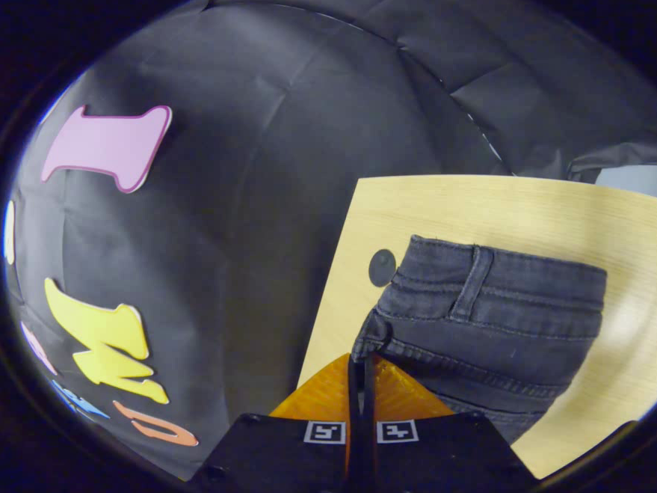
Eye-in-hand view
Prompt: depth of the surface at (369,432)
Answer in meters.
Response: 0.058 meters

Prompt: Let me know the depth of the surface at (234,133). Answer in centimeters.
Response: 34.7 centimeters

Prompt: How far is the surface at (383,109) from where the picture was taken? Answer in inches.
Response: 16.0 inches

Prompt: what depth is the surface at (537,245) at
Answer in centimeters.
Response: 13.6 centimeters

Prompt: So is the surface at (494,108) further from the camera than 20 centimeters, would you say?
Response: yes

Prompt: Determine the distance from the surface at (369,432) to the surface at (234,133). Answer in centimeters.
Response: 44.7 centimeters

